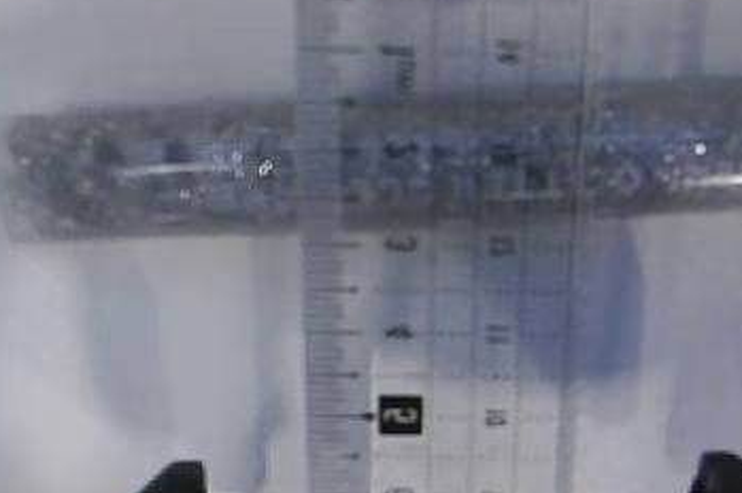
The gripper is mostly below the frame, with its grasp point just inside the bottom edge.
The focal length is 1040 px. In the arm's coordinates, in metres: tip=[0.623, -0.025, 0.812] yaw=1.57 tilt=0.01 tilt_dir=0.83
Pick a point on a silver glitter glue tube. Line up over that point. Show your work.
Silver glitter glue tube: at (494, 156)
Spot straight below the gripper: (445, 486)
Error right in the image ≈ 0.005 m
Error up in the image ≈ 0.039 m
Image right, in the arm's axes = (cos(yaw), sin(yaw)) = (cos(1.57), sin(1.57)) = (0.001, 1.000)
Image up, in the arm's axes = (-sin(yaw), cos(yaw)) = (-1.000, 0.001)
Move = error right × image right + error up × image up = 0.005 × (0.001, 1.000) + 0.039 × (-1.000, 0.001) = (-0.039, 0.005) m
Target = tip + move = (0.623, -0.025) + (-0.039, 0.005) = (0.584, -0.020) m
Distance to move = √((-0.039)² + 0.005²) = 0.039 m
Already lined up (within 0.02 m)? 0.039 ≥ 0.02, so no
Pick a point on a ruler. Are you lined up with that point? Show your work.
Ruler: at (449, 349)
Spot straight below the gripper: (445, 486)
Error right in the image ≈ 0.001 m
Error up in the image ≈ 0.017 m
Image right, in the arm's axes = (cos(yaw), sin(yaw)) = (cos(1.57), sin(1.57)) = (0.001, 1.000)
Image up, in the arm's axes = (-sin(yaw), cos(yaw)) = (-1.000, 0.001)
Move = error right × image right + error up × image up = 0.001 × (0.001, 1.000) + 0.017 × (-1.000, 0.001) = (-0.017, 0.001) m
Target = tip + move = (0.623, -0.025) + (-0.017, 0.001) = (0.606, -0.024) m
Distance to move = √((-0.017)² + 0.001²) = 0.017 m
Lined up (within 0.02 m)? 0.017 < 0.02, so yes
